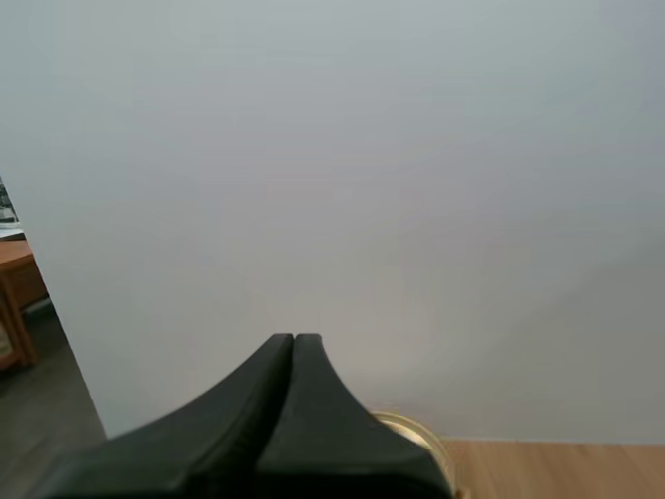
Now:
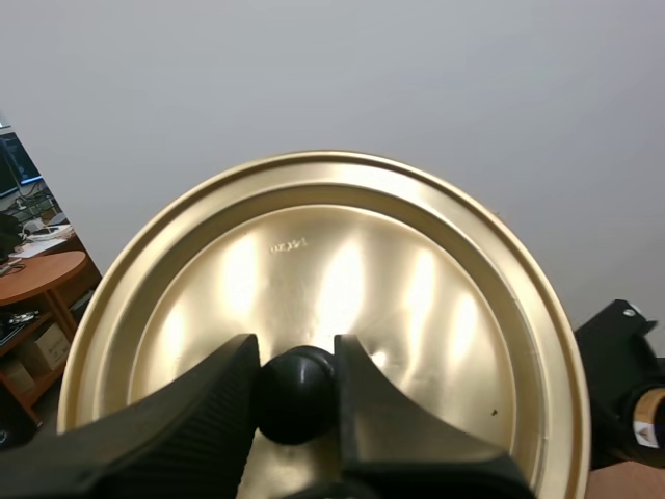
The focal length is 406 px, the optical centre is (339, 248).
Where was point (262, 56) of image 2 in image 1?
out of view
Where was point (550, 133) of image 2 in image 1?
[578, 54]
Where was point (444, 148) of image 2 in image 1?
[448, 59]
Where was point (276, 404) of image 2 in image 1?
moved
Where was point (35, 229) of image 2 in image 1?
[3, 217]
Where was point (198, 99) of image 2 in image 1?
out of view
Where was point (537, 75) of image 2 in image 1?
out of view
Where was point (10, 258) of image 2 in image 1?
out of view
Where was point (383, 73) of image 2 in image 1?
out of view
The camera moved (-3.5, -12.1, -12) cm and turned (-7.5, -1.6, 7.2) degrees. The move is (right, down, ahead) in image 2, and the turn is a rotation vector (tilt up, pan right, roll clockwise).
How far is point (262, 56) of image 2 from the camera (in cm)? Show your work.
Match in image 1: out of view, so can't triangulate
Depth by eye ≈ 43.3 cm
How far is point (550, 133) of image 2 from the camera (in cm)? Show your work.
Match in image 1: (578, 54)
Lens distortion: small
Without the rotation = (578, 54) rotated by (7.5, 1.6, -7.2) degrees = (582, -53)
Disparity in y = -53 − 133 = -186 px
Pixels from centre = -53 − 248 = -301 px
Depth = (focal length × move down − pixels from centre × move ahead) ÷ disparity = (406 × (-12.1) − (-301) × (-12)) ÷ (-186) = (-4912.6 − 3612) ÷ (-186) = -8524.6 ÷ (-186) = 45.8 cm
